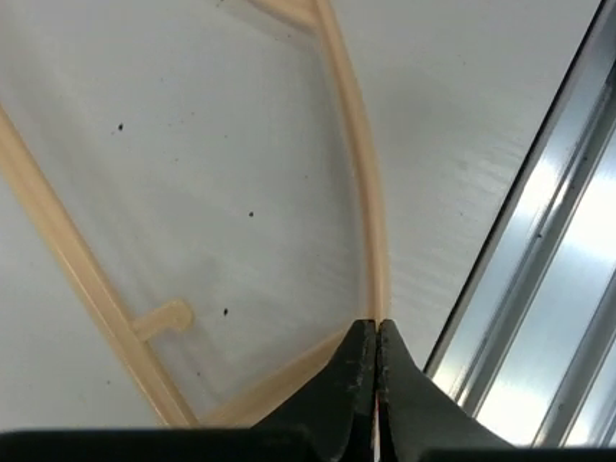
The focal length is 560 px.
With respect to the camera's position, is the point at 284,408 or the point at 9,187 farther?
the point at 9,187

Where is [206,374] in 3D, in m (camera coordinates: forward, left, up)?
(0.177, 0.031, -0.045)

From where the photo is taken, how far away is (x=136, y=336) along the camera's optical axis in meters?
0.178

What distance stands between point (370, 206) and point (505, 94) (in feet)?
0.186

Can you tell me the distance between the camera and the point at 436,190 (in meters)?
0.176

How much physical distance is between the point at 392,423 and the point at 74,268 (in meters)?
0.133

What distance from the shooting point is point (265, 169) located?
0.589 feet

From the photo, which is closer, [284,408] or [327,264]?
[284,408]

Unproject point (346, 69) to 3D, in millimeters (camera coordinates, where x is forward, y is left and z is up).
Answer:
(180, -12, 51)

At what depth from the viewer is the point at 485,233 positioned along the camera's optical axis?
6.88 inches

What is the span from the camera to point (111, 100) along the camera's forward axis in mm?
184

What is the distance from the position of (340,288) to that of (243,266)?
0.031 metres

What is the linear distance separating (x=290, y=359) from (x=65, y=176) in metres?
0.089

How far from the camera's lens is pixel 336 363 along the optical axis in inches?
4.31

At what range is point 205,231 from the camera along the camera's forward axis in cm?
18.0

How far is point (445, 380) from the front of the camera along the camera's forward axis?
0.172 metres

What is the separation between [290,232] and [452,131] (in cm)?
6.1

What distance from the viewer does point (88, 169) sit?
0.183 metres

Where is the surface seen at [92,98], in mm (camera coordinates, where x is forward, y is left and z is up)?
(184, 66, 41)

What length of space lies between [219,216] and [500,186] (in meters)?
0.089

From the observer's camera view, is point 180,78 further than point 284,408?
Yes
